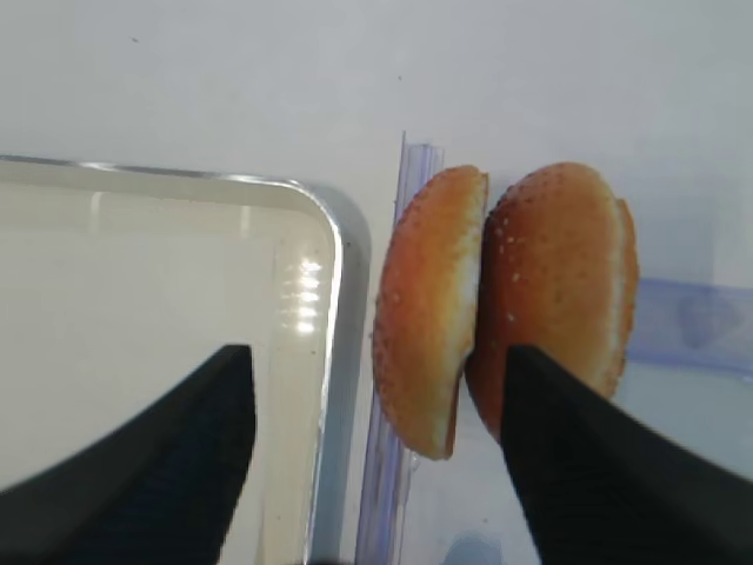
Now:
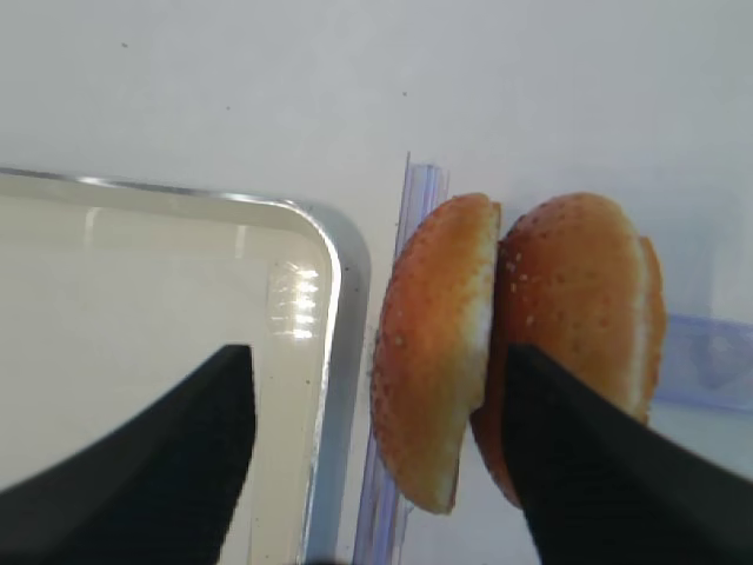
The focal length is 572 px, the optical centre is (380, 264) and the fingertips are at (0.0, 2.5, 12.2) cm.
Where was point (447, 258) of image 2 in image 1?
[439, 221]
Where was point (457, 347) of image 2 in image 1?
[448, 299]
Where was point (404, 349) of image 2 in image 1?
[401, 304]
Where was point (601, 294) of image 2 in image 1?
[580, 250]
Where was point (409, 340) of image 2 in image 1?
[405, 296]
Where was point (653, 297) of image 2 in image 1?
[628, 251]
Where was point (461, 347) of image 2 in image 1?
[452, 299]
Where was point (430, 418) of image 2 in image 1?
[425, 365]
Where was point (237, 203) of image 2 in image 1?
[243, 184]
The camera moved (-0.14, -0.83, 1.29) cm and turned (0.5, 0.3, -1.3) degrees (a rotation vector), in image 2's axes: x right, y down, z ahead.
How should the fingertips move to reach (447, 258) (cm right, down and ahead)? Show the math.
In image 1: (439, 221)
Lens distortion: small
Without the rotation = (439, 221) rotated by (-0.5, -0.3, 1.3) degrees = (437, 227)
Shift in y = 227 - 258 = -31 px
Pixels from centre = 227 - 264 = -37 px
Depth = (focal length * move down - pixels from centre * move ahead) / shift = (572 * (-0.83) - (-37) * 1.29) / (-31) = (-474.76 - (-47.73)) / (-31) = -427.03 / (-31) = 13.8 cm
Right of the camera = (x - centre x) * depth / focal length = (447 - 380) * 13.8 / 572 = 1.6 cm
Down from the camera = (y - centre y) * depth / focal length = (258 - 264) * 13.8 / 572 = -0.1 cm
Offset = (right, down, depth) - fingertips = (1.6, -0.1, 13.8) - (0.0, 2.5, 12.2) = (1.6, -2.6, 1.6) cm
Between the fingers? no
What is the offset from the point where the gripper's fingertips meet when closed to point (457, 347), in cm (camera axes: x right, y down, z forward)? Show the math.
In image 1: (448, 299)
Lens distortion: small
Without the rotation = (448, 299) rotated by (-0.5, -0.3, 1.3) degrees = (444, 305)
Shift in y = 305 - 347 = -42 px
Pixels from centre = 305 - 264 = 41 px
Depth = (focal length * move down - pixels from centre * move ahead) / shift = (572 * (-0.83) - 41 * 1.29) / (-42) = (-474.76 - 52.89) / (-42) = -527.65 / (-42) = 12.6 cm
Right of the camera = (x - centre x) * depth / focal length = (457 - 380) * 12.6 / 572 = 1.7 cm
Down from the camera = (y - centre y) * depth / focal length = (347 - 264) * 12.6 / 572 = 1.8 cm
Offset = (right, down, depth) - fingertips = (1.7, 1.8, 12.6) - (0.0, 2.5, 12.2) = (1.7, -0.7, 0.4) cm
Between the fingers? maybe
